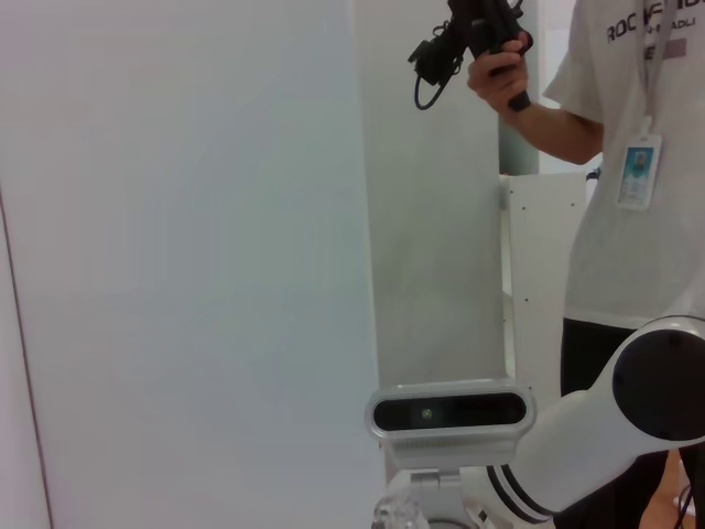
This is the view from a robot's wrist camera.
Input: Compare the surface at <661, 214> with the surface at <102, 92>: which one is closer to the camera? Reply in plain English.
Output: Going with the surface at <102, 92>.
Input: Length of the straight line joining the person near <628, 165> and the surface at <159, 189>, in metres? Reply in plain English.
Output: I get 0.662 m.
Input: Camera-wise, the surface at <518, 211> or the person near <628, 165>, which is closer? Reply in plain English.
Output: The person near <628, 165> is in front.
Input: Less than 0.32 m between the lens and the surface at <349, 363>? Write 1 for yes and 0 for no.
Output: 0
Input: depth from camera for the surface at <159, 189>
(in metres) Reply in plain English.
Output: About 0.727 m.
Input: I want to know how far the surface at <368, 243> is from the camera. (in metres) Reply in plain English.
Output: Its depth is about 0.748 m.
Input: what depth is the surface at <650, 99> at
(in metres) Reply in plain English.
Output: It's roughly 0.953 m from the lens.
